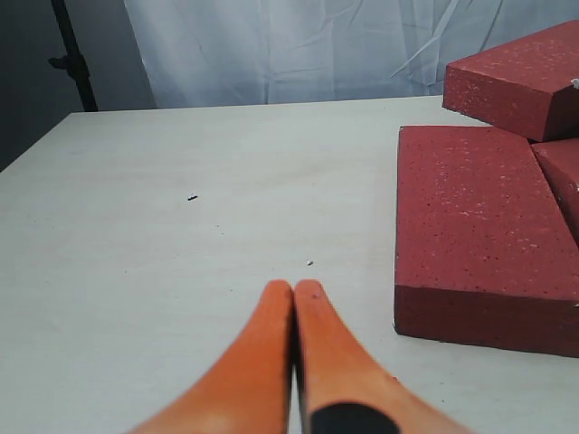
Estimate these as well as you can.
Give me the depth of the surface at (304,333). Use a full sentence. Answer: Relative to the camera, the surface at (304,333) sits at a depth of 3.5 inches.
Now determine: the surface at (412,258) or the surface at (100,209), which is farther from the camera? Use a full sentence. Answer: Of the surface at (412,258) and the surface at (100,209), the more distant from the viewpoint is the surface at (100,209).
If I'm looking through this camera, how far away is the surface at (526,48)? Use a full sentence. Answer: In this image, the depth of the surface at (526,48) is roughly 19.8 inches.
What's the distance to the surface at (372,70) from the camera position? Use a full sentence. Answer: The estimated depth of the surface at (372,70) from the camera is 27.3 inches.
How far is the surface at (451,40) from me, looking through this camera? Use a full sentence. Answer: The range from the camera to the surface at (451,40) is 26.0 inches.
What's the z-distance of the surface at (383,66) from the camera? Use a full sentence. Answer: The surface at (383,66) has a depth from the camera of 27.1 inches.
What distance is there between the surface at (372,70) and the surface at (304,333)? Use a full sentence. Answer: As the crow flies, the surface at (372,70) to the surface at (304,333) is 25.9 inches.
